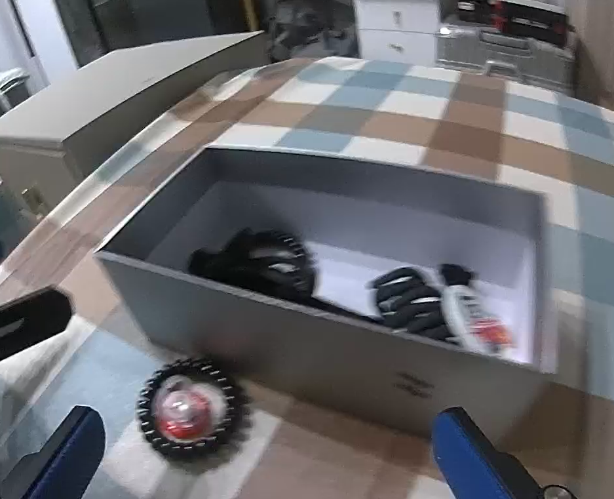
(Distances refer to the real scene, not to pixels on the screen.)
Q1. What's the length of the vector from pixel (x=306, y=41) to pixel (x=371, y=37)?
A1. It comes to 397 millimeters.

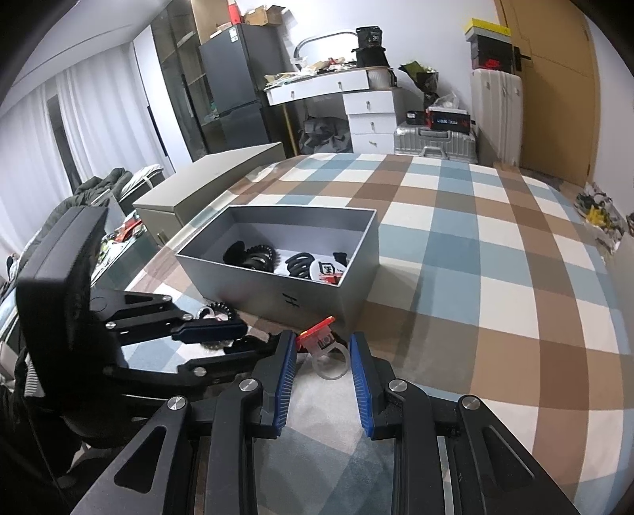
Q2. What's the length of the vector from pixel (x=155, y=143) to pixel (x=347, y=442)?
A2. It comes to 3629 millimeters.

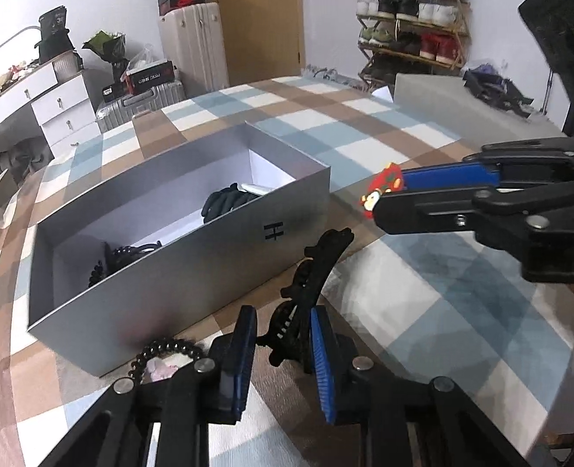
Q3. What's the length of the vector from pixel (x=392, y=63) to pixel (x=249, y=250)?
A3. It comes to 1741 millimeters.

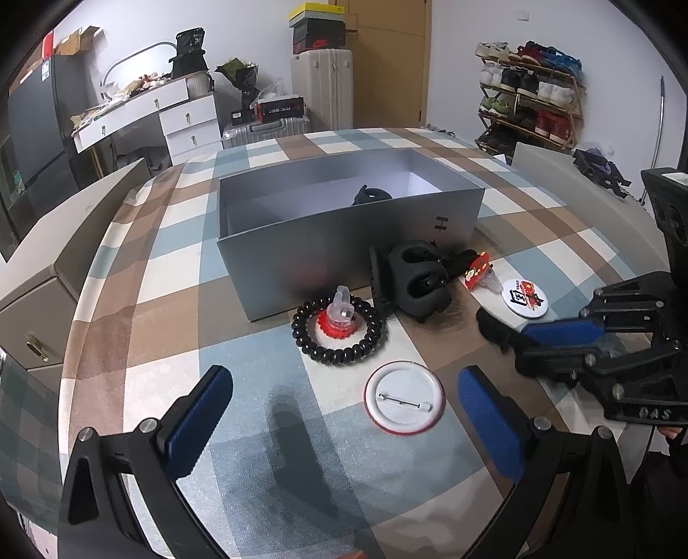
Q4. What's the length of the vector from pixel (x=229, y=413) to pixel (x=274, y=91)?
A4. It comes to 1757 millimeters.

